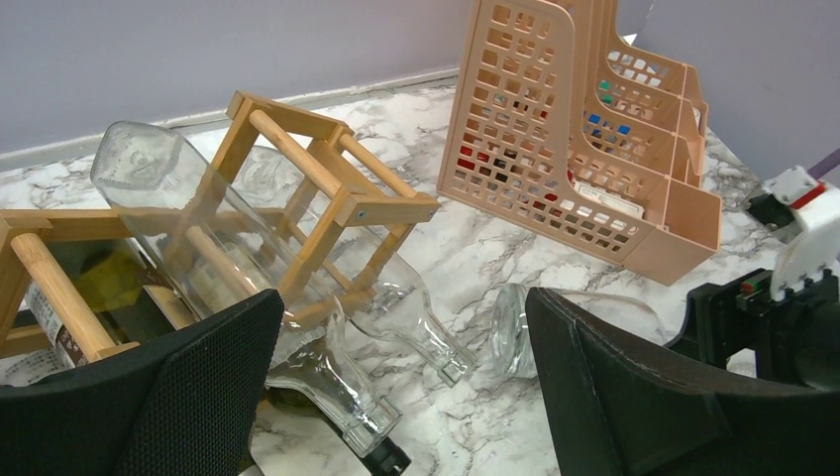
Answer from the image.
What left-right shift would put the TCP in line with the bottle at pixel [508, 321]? That's 10 centimetres to the right.
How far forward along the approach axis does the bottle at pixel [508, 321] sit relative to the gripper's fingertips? Something like 15 centimetres.
